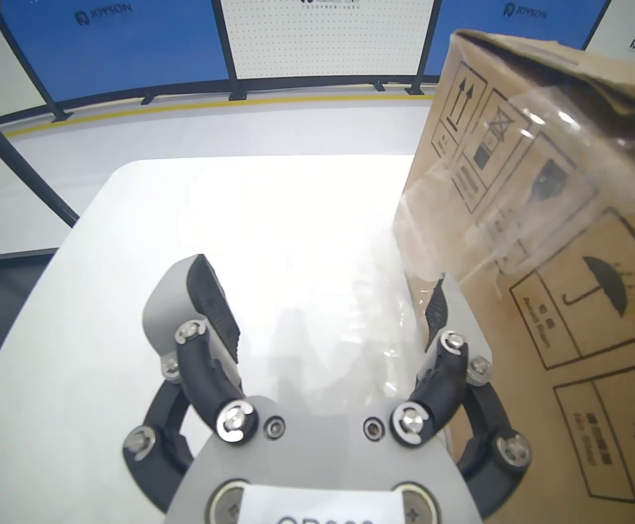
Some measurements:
Query: what is distance of point [337, 241] to the camera
(Unit: inches) A rough figure will do. Return JSON.
Result: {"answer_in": 10}
Query: Are the camera and point [568, 217] separated by more than 2 in? Return JSON.
Result: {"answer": true}
Query: What's the distance to point [127, 343] from the camera position? (Unit: inches) A rough figure will do. Return JSON.
Result: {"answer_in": 7}
